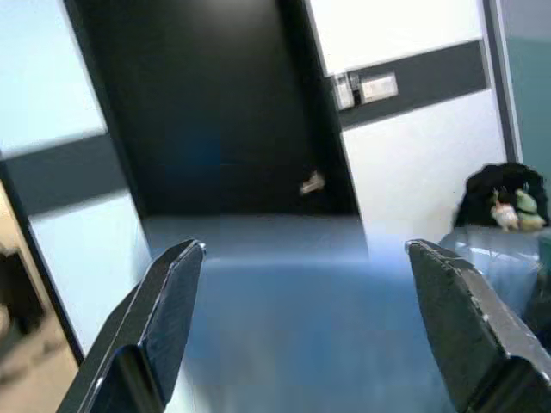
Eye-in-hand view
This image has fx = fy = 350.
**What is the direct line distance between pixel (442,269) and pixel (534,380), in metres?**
About 0.03 metres.

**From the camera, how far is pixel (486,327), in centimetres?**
About 7 centimetres.

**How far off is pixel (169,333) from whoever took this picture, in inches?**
About 3 inches.

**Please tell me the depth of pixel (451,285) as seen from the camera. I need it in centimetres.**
About 8 centimetres.

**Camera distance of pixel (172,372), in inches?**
About 3 inches.

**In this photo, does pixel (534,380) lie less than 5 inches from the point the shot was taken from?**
Yes.

